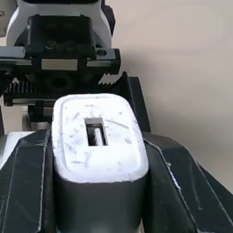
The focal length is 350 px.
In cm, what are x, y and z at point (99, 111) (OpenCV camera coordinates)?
(-0.5, -0.1, 9.4)

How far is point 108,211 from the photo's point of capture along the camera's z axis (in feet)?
0.263

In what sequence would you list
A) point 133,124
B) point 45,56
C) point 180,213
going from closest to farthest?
point 180,213 → point 133,124 → point 45,56

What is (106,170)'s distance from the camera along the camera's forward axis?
0.254 feet

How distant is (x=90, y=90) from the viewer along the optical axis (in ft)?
0.633

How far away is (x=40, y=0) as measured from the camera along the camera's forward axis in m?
0.168

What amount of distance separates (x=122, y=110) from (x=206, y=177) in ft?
0.101

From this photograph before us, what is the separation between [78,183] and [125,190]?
11 millimetres

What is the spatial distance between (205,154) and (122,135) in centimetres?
15.3

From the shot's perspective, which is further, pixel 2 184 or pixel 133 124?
pixel 133 124

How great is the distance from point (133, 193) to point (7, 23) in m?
0.212

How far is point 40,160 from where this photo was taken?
0.243ft

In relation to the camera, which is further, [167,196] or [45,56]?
[45,56]

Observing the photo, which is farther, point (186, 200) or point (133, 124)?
point (133, 124)

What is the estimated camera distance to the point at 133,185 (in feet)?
0.255

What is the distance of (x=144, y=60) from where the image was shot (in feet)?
1.086

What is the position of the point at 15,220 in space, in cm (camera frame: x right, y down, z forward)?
(-1.8, 1.8, 5.9)

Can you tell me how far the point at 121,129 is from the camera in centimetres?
8.9

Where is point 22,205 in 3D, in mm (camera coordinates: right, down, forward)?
(-17, 16, 61)

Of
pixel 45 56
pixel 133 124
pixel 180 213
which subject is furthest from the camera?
pixel 45 56

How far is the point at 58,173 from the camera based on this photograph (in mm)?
76

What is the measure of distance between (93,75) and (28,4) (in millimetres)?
50
